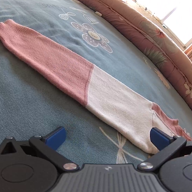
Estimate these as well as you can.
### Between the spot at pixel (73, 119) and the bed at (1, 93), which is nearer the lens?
the bed at (1, 93)

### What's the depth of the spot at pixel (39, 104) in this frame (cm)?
about 15.2 centimetres

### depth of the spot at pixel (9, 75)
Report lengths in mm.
about 146 millimetres

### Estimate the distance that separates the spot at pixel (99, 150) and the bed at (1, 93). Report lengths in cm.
about 14.5 centimetres

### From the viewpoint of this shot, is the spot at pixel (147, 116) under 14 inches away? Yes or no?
yes

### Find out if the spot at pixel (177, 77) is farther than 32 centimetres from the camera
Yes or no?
yes

